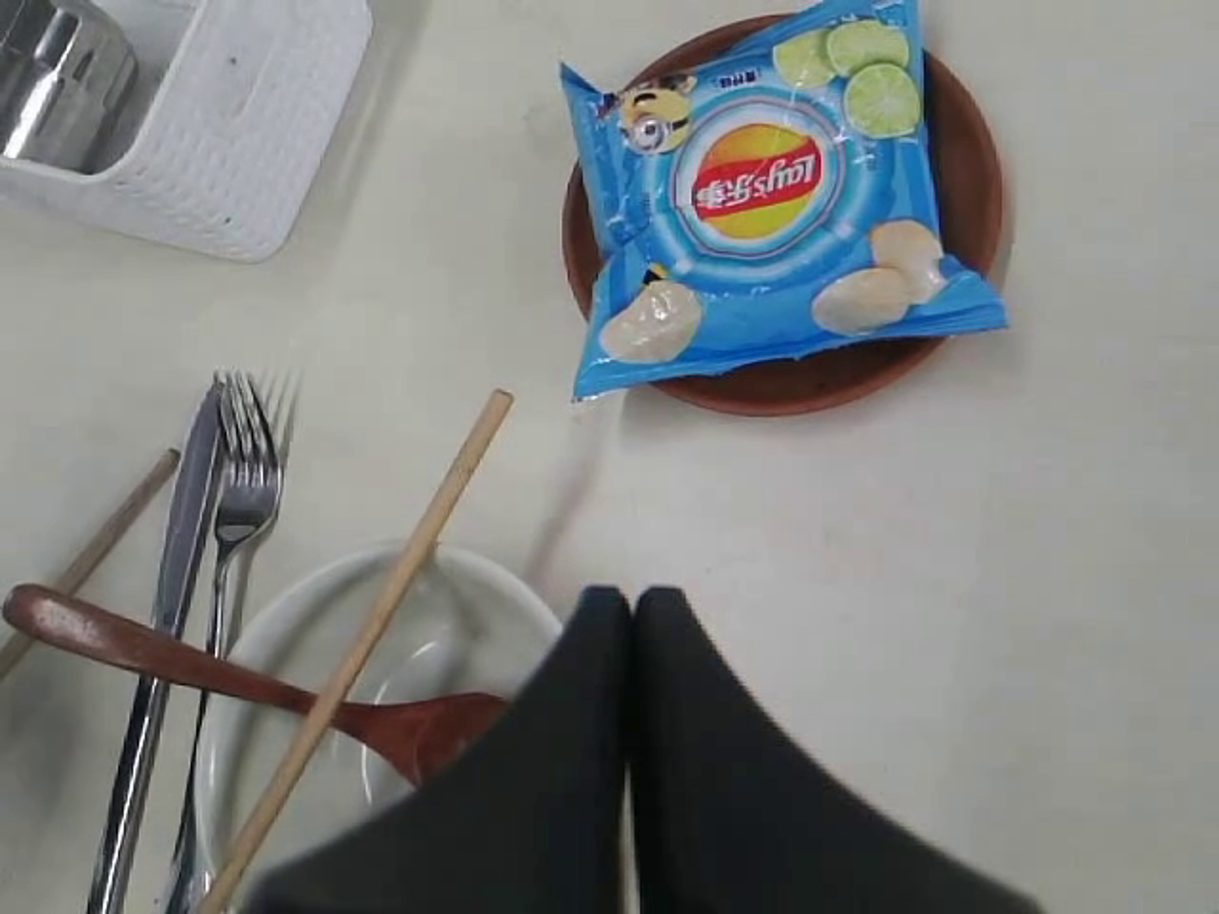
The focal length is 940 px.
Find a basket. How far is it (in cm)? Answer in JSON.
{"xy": [250, 132], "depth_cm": 35.8}
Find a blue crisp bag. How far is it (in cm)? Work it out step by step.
Location: (762, 193)
Edges: (735, 45), (790, 358)
Size in pixels = √((790 − 735)² + (358 − 45)²) = 318 px
Actual size ≈ 10.8 cm
Distance = focal length × actual size ÷ size in pixels = 940 × 10.8 ÷ 318 = 31.9 cm
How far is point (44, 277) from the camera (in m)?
0.432
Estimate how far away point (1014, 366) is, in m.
0.307
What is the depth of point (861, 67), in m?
0.300
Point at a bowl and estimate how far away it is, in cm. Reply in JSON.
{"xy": [458, 610], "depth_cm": 31.4}
